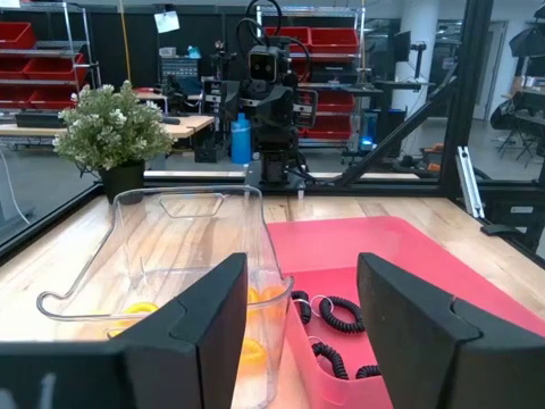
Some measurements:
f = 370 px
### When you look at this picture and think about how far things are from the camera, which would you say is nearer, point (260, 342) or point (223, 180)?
point (260, 342)

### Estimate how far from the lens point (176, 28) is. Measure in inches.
145.4 in

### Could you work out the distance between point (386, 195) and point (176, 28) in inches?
142.0 in

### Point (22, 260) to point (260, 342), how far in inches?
14.9 in

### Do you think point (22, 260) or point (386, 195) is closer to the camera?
point (22, 260)

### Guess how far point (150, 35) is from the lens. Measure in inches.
145.6 in

